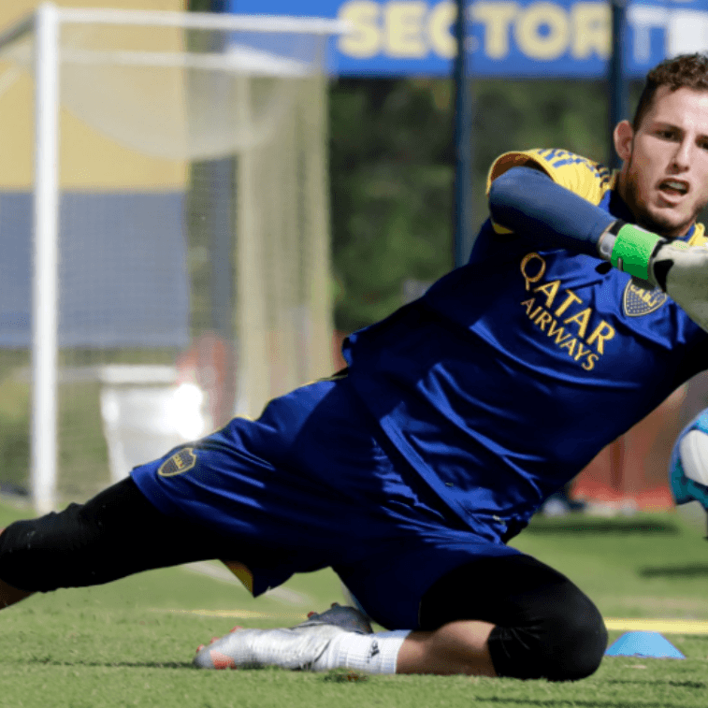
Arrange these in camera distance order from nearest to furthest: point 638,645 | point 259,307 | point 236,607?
point 638,645 → point 236,607 → point 259,307

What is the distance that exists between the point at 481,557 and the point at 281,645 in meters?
0.66

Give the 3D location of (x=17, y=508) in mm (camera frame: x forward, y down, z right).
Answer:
(21767, 1108, -2418)

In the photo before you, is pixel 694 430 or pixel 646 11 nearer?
pixel 694 430

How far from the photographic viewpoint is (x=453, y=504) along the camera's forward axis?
8.17 metres

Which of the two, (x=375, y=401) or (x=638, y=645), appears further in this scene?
(x=638, y=645)

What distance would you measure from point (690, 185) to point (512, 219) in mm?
597

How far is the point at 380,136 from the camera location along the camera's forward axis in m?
63.6

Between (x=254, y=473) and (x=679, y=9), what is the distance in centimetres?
1929

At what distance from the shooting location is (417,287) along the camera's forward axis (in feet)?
80.0

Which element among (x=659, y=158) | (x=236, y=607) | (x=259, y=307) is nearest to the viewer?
(x=659, y=158)

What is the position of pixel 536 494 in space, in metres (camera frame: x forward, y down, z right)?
(8.24, 0.38, 0.50)

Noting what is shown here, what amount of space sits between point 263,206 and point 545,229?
16454 mm

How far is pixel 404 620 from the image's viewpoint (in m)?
8.21

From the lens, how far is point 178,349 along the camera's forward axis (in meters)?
23.4

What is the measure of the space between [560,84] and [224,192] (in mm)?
42673

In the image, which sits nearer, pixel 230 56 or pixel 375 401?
pixel 375 401

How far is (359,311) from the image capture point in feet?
198

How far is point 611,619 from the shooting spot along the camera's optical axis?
42.8 feet

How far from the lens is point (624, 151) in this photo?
803 cm

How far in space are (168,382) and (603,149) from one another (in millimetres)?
42607

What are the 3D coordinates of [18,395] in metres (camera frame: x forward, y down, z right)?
(26.11, 0.35, -2.89)

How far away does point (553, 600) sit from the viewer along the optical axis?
7.65 m
